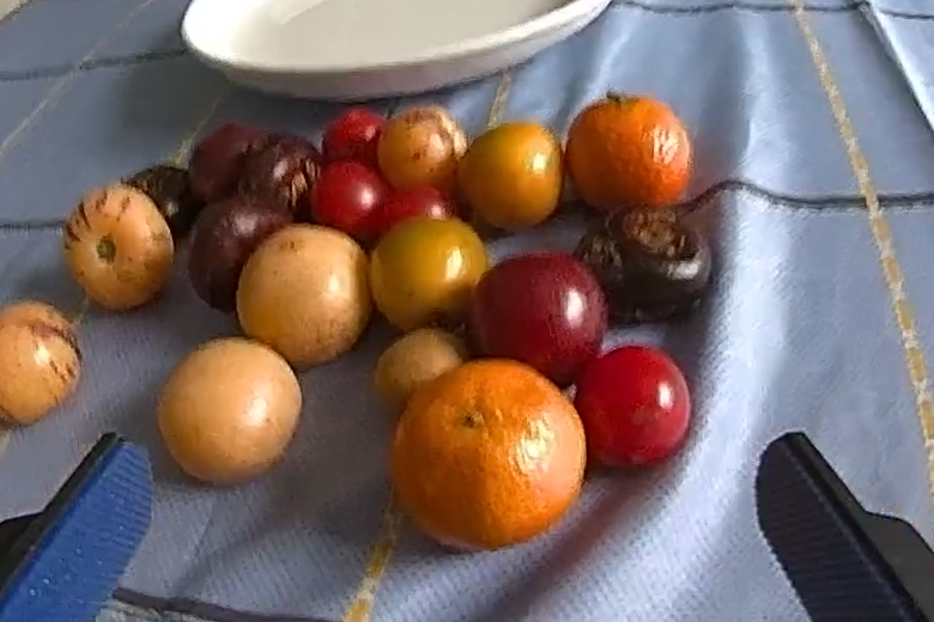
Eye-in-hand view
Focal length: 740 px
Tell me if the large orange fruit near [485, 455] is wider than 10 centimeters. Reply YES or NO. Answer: NO
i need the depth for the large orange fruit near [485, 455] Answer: Looks like 15.8 centimeters.
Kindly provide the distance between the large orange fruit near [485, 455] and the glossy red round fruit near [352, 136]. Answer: That's roughly 16.0 centimeters.
